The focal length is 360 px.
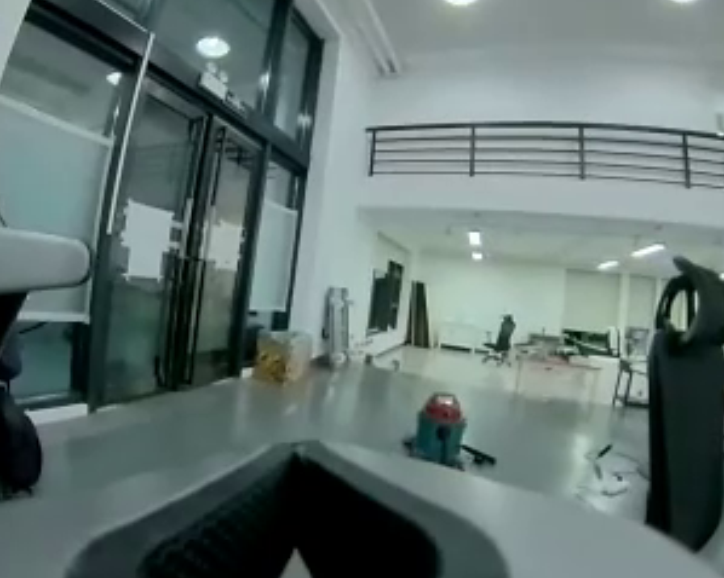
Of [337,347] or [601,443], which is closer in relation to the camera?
[601,443]

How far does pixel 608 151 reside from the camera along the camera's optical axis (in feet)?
14.99

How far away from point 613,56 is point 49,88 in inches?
273.67

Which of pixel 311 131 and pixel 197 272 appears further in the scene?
pixel 311 131

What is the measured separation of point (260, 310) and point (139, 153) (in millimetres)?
2212

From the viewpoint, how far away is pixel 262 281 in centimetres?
400.4

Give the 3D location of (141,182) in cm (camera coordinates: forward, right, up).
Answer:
(232.2, -161.6, 78.6)

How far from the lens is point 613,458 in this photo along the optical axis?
262.9cm

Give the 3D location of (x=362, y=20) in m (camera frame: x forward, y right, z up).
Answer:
(4.476, 0.121, 3.806)

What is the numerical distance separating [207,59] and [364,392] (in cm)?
372.4

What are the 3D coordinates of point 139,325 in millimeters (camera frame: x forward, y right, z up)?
(2462, -1680, -303)

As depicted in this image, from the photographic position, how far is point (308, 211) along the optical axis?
4.49 metres

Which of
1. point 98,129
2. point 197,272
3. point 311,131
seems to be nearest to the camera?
point 98,129

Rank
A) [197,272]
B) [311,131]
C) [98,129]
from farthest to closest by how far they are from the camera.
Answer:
[311,131]
[197,272]
[98,129]

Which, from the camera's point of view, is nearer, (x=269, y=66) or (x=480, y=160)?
(x=269, y=66)

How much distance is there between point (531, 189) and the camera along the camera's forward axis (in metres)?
4.78

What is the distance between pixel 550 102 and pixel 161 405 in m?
6.10

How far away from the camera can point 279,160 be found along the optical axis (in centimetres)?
401.0

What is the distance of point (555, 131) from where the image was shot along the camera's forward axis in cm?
480.3

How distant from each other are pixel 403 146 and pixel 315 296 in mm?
2765

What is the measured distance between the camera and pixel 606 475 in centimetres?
231.7

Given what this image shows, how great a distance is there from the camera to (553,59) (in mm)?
4839

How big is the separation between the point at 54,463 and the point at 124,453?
0.40m
